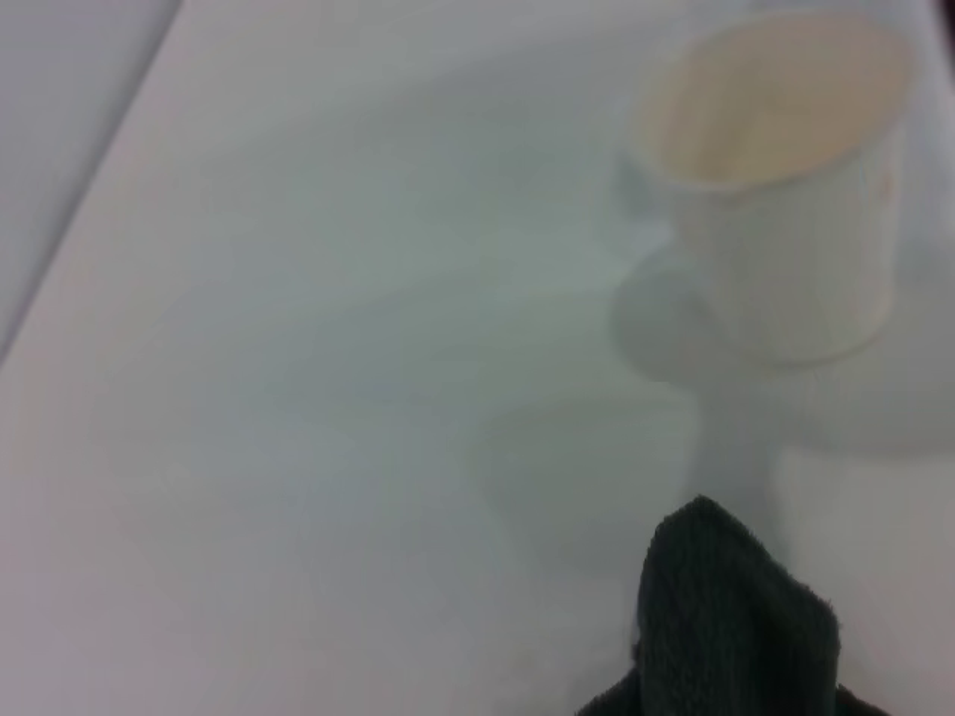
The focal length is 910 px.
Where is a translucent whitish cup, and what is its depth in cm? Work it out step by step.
Pixel: (779, 179)
Endpoints: (657, 173), (898, 195)
Apparent size = √((898 − 657)² + (195 − 173)²) = 242 px
Real size ≈ 6.1 cm
Distance from the camera = focal length × real size / apparent size = 910 × 6.1 / 242 = 22.9 cm
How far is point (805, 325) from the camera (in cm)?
26.1
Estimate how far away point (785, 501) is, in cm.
25.0
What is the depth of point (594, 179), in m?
0.367
